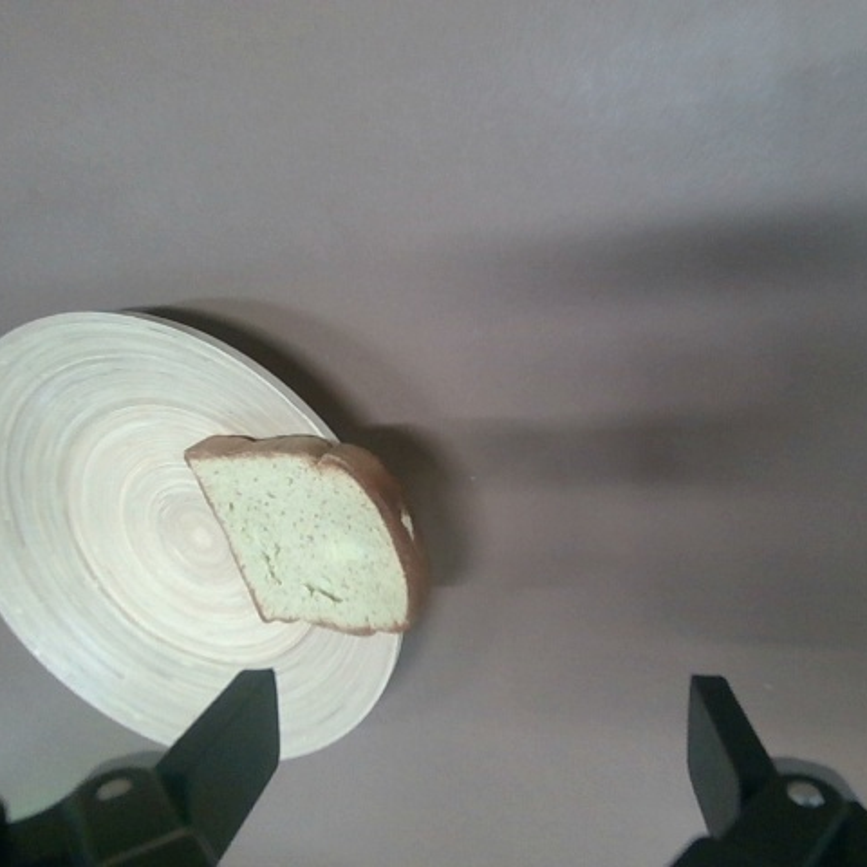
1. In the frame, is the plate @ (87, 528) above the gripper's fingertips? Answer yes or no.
Yes.
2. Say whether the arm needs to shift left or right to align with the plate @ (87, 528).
Left.
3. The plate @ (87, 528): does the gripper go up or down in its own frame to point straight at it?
Down.
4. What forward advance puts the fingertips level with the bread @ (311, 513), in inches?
7.5 inches.
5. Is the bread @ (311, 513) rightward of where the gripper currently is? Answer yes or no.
No.
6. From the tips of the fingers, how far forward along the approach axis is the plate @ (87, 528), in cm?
29.1 centimeters.
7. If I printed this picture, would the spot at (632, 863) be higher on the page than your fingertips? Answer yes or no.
No.
